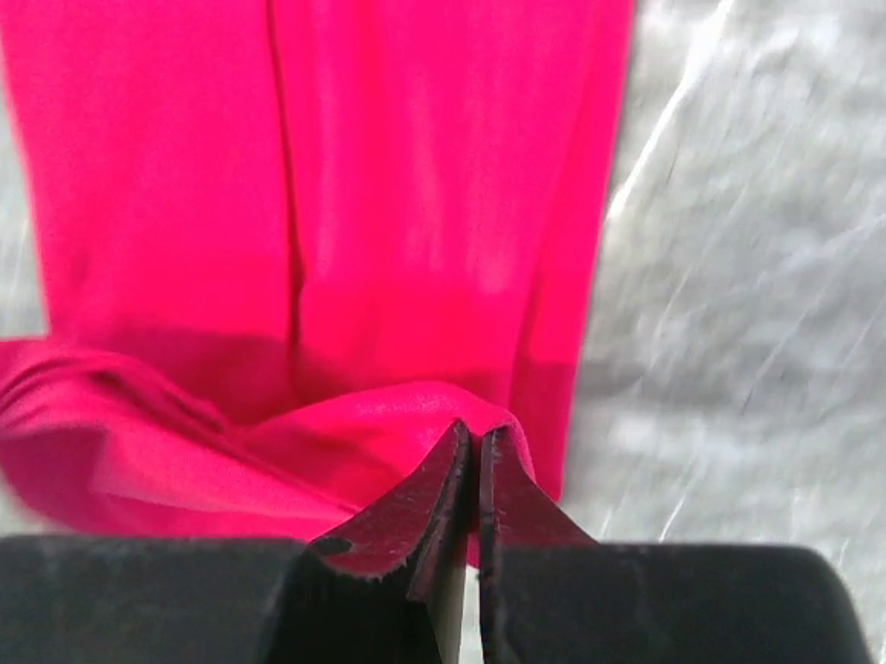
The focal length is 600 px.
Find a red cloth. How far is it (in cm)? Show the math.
Pixel: (315, 212)
Endpoints: (42, 268), (591, 268)
Apparent size = 591 - 42 = 549 px
True size ≈ 20.3 cm
Distance = focal length × true size / apparent size = 600 × 20.3 / 549 = 22.2 cm
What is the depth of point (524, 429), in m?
0.22
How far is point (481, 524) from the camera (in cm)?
8.5
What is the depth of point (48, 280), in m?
0.22
